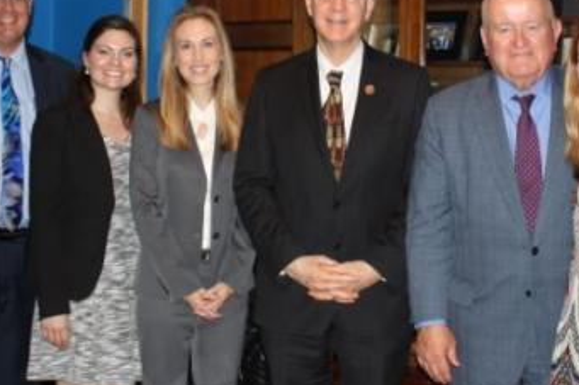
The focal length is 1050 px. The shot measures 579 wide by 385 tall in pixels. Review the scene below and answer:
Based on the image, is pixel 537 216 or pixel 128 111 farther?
pixel 128 111

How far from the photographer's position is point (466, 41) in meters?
4.42

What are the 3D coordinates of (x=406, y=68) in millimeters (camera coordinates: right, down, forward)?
(341, -361, 3023)

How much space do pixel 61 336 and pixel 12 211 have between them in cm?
48

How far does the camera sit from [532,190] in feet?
8.94

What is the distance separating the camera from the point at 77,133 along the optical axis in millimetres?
3243

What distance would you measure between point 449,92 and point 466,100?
7 cm

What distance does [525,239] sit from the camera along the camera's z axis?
2.72m

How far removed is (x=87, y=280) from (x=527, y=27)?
1534 mm

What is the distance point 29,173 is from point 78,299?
452 mm

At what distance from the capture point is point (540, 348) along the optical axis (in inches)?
108

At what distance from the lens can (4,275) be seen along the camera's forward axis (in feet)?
11.4

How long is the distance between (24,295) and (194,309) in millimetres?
699

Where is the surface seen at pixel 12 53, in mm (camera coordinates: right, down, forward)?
(-945, -475, 3543)

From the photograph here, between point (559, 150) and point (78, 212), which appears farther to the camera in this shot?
point (78, 212)

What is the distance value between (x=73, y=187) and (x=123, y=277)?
0.33 m

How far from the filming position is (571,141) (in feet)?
8.61

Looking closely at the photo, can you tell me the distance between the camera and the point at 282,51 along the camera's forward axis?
16.6 ft

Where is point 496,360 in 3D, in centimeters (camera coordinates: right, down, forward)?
(54, 43, 276)

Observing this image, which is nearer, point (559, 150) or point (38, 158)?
point (559, 150)

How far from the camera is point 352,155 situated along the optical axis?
2955 mm
